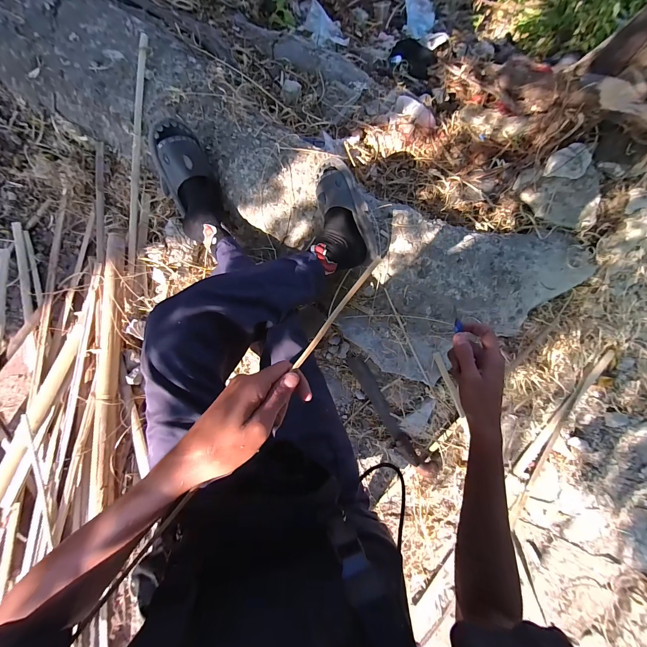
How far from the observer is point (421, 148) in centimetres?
111.9

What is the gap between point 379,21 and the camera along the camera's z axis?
154.8 cm

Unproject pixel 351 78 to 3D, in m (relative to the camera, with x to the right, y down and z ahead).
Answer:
(0.113, -0.977, 1.157)

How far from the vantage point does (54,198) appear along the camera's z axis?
0.893 m

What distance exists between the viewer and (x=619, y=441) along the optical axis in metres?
1.005

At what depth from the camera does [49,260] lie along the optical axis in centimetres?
84.9

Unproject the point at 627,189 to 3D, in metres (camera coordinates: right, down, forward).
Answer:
(0.982, -0.434, 0.935)

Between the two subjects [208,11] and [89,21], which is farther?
[208,11]

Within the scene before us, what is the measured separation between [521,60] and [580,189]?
34.71 inches

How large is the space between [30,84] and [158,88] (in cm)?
37.6

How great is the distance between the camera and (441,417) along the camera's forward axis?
0.903 metres

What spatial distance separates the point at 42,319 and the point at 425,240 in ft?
3.655

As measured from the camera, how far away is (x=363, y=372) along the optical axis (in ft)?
2.905

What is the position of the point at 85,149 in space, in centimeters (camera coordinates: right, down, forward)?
(-73.8, -53.9, 89.9)

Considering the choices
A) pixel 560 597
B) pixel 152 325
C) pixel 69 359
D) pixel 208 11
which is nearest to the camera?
pixel 152 325

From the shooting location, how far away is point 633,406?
1.019m

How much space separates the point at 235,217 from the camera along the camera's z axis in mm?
902

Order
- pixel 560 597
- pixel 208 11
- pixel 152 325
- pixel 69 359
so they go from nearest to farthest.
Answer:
pixel 152 325
pixel 69 359
pixel 560 597
pixel 208 11

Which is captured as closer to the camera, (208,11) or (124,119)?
(124,119)

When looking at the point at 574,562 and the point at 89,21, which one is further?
the point at 574,562

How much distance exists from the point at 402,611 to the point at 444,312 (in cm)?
69.1

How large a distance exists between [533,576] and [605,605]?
0.283m

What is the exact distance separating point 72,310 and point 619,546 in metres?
1.904
